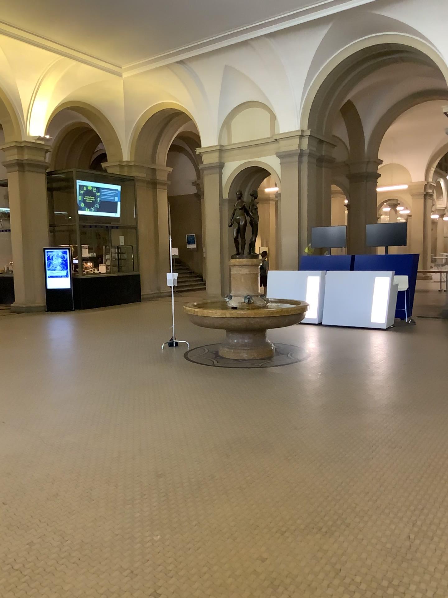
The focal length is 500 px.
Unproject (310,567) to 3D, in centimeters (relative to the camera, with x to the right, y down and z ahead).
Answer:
(44, 139, 250)

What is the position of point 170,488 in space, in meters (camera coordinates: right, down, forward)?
(-0.36, 1.32, 3.36)

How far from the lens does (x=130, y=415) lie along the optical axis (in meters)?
4.82

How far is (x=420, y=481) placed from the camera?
338 centimetres

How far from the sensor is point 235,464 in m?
3.71

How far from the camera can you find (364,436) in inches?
165

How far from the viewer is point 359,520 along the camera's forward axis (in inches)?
115

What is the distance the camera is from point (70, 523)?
2.94 metres

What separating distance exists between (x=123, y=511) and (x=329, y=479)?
1.40 m

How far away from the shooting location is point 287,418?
4.69 meters

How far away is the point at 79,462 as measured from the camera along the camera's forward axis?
12.4 feet

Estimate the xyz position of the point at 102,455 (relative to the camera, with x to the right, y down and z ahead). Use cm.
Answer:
(-95, 128, 391)

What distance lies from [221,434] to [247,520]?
140 cm

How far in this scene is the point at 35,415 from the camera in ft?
15.7
